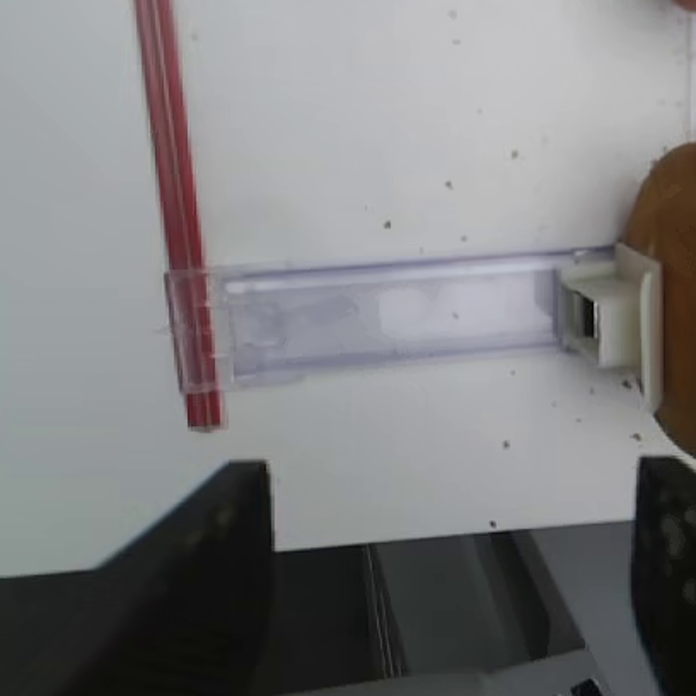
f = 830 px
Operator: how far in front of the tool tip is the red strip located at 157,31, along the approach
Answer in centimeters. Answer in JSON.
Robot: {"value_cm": 15.4}
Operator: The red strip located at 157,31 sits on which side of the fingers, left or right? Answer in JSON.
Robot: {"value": "left"}
